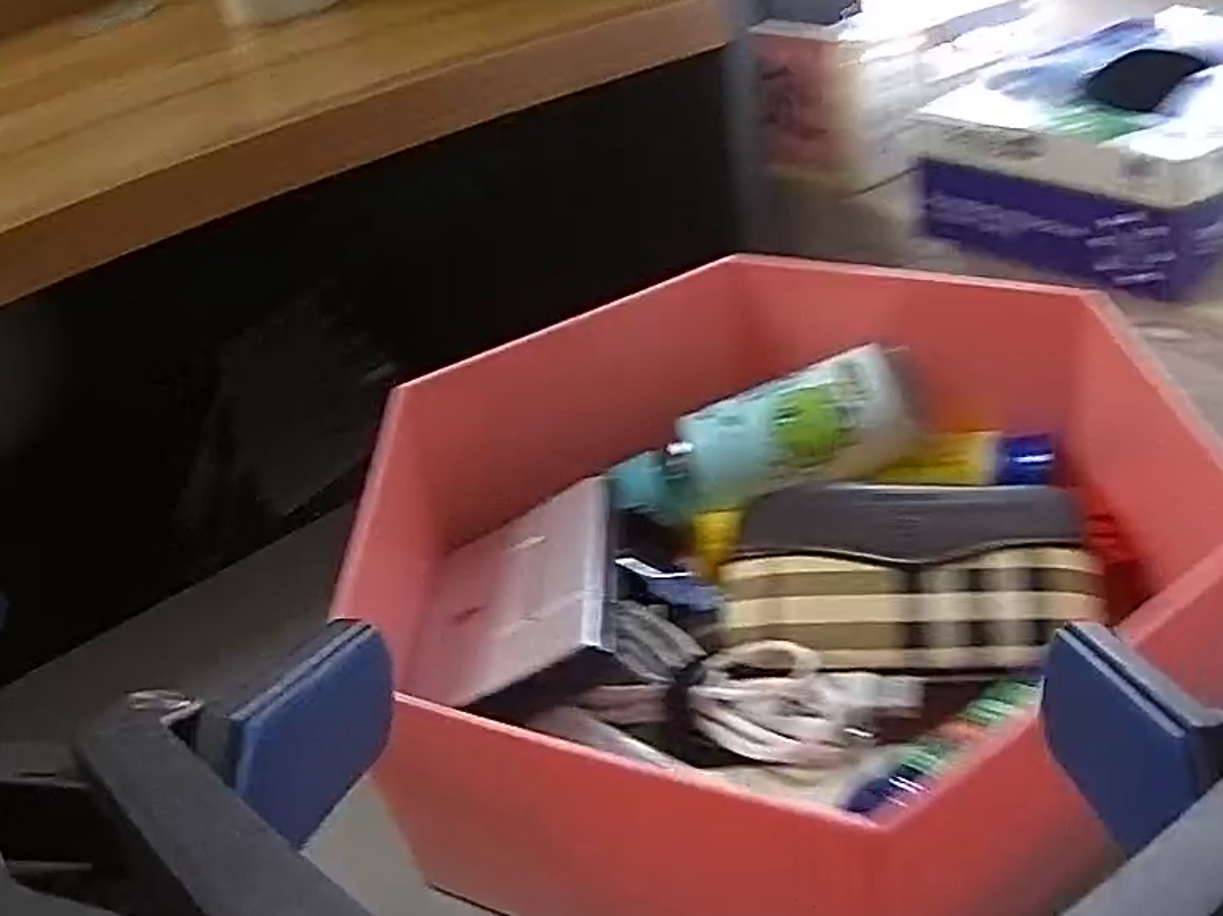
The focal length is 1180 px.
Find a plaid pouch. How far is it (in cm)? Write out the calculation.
Pixel: (869, 575)
Endpoints: (720, 577), (1098, 583)
Span in the image = √((1098 − 720)² + (583 − 577)²) = 378 px
Physical span ≈ 10.8 cm
Depth = focal length × physical span / span in the image = 1180 × 10.8 / 378 = 33.7 cm
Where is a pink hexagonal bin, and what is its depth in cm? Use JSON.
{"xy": [613, 853], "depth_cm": 24.5}
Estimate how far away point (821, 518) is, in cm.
34.3
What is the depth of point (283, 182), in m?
0.403
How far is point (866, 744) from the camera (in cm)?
29.7
